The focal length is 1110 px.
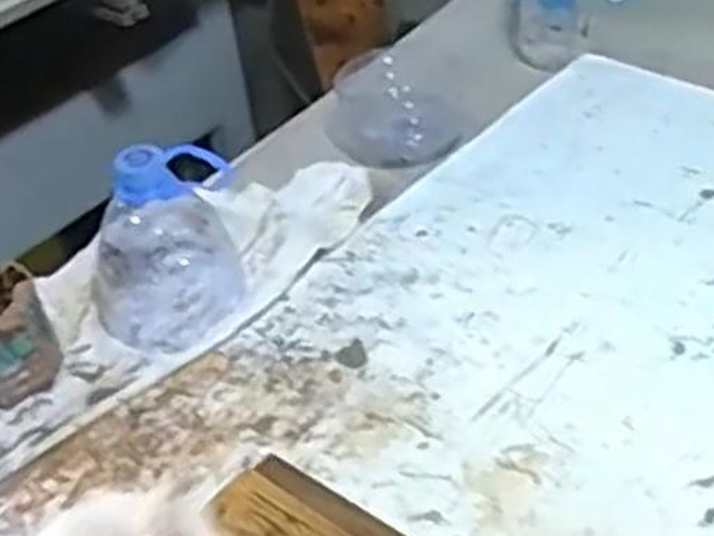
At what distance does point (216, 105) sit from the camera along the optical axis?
6.933 ft

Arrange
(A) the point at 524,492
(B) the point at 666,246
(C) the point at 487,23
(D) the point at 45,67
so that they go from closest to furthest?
(A) the point at 524,492 → (B) the point at 666,246 → (C) the point at 487,23 → (D) the point at 45,67

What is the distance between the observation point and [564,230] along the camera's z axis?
2.686 ft

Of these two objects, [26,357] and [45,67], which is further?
[45,67]

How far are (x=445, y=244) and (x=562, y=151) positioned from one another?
0.153 meters

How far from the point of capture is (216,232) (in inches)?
32.55

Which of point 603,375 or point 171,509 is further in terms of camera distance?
point 603,375

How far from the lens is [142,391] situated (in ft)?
2.426

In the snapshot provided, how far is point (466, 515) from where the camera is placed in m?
0.627

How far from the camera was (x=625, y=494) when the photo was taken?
62.5 cm

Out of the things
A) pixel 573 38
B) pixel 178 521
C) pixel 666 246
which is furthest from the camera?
pixel 573 38

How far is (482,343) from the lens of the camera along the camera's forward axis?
0.740 meters

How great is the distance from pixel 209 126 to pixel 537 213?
4.470 ft

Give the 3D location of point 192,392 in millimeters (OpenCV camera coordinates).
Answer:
(-107, 81, 734)

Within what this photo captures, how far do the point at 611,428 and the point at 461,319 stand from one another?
5.51 inches

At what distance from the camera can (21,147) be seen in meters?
1.874

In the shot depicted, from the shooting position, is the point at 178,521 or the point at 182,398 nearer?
the point at 178,521

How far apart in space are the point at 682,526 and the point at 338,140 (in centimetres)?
49.5

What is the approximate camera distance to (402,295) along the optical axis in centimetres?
78.5

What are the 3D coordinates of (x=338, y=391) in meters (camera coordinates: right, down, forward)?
(-0.012, 0.079, 0.719)

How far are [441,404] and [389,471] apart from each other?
63mm

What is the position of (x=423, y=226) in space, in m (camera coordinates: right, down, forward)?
(0.050, -0.031, 0.842)

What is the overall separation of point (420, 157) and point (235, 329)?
0.241m
